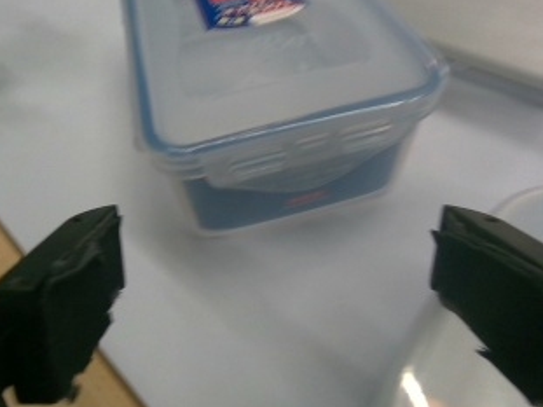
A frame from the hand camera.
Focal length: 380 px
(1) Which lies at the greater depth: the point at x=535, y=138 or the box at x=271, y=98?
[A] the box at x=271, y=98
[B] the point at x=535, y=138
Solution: B
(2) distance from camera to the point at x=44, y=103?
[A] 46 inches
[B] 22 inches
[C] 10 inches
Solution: C
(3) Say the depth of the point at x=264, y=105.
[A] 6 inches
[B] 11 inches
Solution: A
